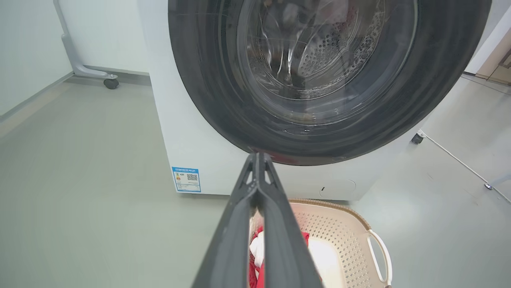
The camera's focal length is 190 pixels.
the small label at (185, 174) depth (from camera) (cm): 54.1
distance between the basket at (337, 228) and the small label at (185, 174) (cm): 44.4
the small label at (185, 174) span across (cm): 7.0
